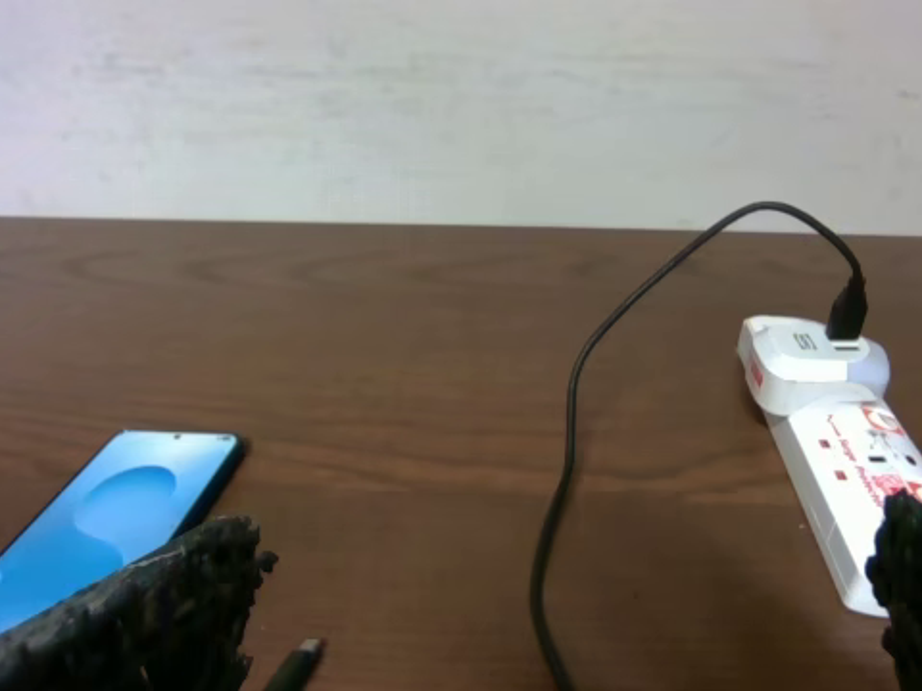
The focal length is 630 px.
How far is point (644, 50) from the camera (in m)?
0.513
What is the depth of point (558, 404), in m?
0.378
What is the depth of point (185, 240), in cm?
57.9
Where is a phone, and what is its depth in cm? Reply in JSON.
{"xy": [145, 488], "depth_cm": 30.8}
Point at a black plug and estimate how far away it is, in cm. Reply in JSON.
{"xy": [849, 308], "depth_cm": 32.3}
